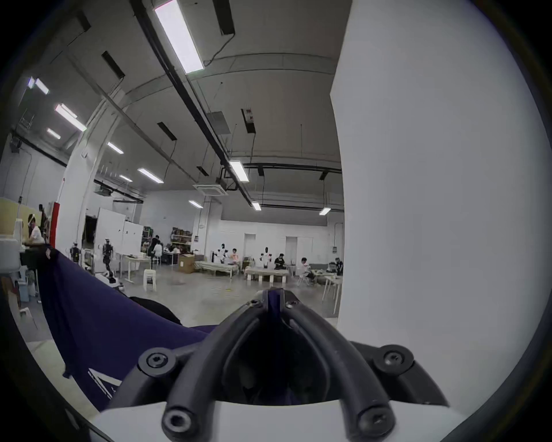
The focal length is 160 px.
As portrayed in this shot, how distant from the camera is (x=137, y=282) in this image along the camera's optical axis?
3489 millimetres

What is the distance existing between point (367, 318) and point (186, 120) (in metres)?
6.448

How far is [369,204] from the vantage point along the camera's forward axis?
2.509ft

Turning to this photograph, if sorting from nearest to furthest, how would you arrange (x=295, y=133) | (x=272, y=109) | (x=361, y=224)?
(x=361, y=224), (x=272, y=109), (x=295, y=133)

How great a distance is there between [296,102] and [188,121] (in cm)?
360.9

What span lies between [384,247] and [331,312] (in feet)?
12.428

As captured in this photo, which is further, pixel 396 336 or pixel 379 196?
pixel 379 196

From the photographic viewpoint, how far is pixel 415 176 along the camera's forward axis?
41.9 centimetres

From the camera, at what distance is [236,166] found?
4.048 m

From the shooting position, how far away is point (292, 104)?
3912mm

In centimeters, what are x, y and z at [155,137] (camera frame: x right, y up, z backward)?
(-491.1, 341.7, -488.9)

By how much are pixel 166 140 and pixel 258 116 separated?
4.001 m

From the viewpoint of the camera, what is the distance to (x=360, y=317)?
2.249ft

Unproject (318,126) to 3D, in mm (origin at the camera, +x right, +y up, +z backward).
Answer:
(1402, 3109, -4691)

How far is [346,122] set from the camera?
103.2cm

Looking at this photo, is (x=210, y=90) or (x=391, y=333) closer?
(x=391, y=333)

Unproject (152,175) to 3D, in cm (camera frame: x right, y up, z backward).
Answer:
(-448.1, 167.9, -468.4)

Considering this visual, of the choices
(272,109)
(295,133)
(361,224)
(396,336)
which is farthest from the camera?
(295,133)

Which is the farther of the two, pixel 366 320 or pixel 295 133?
pixel 295 133

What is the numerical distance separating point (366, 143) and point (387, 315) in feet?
2.855

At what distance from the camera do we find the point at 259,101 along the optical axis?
12.719 ft

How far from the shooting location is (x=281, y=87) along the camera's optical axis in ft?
11.035

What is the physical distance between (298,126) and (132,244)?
701.1cm
